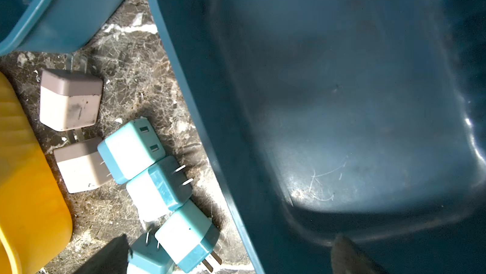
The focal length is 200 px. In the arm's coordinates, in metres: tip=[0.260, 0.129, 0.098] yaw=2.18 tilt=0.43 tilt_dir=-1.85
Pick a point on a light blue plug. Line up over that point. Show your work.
Light blue plug: pixel (131, 149)
Spot straight below the gripper: (237, 220)
Error right in the image ≈ -0.103 m
Error up in the image ≈ 0.022 m
Image right, in the arm's axes = (cos(yaw), sin(yaw)) = (cos(2.18), sin(2.18)) = (-0.572, 0.820)
Image up, in the arm's axes = (-sin(yaw), cos(yaw)) = (-0.820, -0.572)
Move = error right × image right + error up × image up = -0.103 × (-0.572, 0.820) + 0.022 × (-0.820, -0.572) = (0.041, -0.097) m
Goal = tip + move = (0.260, 0.129) + (0.041, -0.097) = (0.301, 0.032) m
Length of the move = √(0.041² + (-0.097)²) = 0.105 m
Lined up already (within 0.02 m)? 0.105 ≥ 0.02, so no
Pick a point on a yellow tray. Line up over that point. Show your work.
Yellow tray: pixel (14, 231)
Spot straight below the gripper: (237, 220)
Error right in the image ≈ -0.209 m
Error up in the image ≈ -0.049 m
Image right, in the arm's axes = (cos(yaw), sin(yaw)) = (cos(2.18), sin(2.18)) = (-0.572, 0.820)
Image up, in the arm's axes = (-sin(yaw), cos(yaw)) = (-0.820, -0.572)
Move = error right × image right + error up × image up = -0.209 × (-0.572, 0.820) + (-0.049) × (-0.820, -0.572) = (0.160, -0.143) m
Goal = tip + move = (0.260, 0.129) + (0.160, -0.143) = (0.420, -0.014) m
Length of the move = √(0.160² + (-0.143)²) = 0.215 m
Lined up already (within 0.02 m)? 0.215 ≥ 0.02, so no
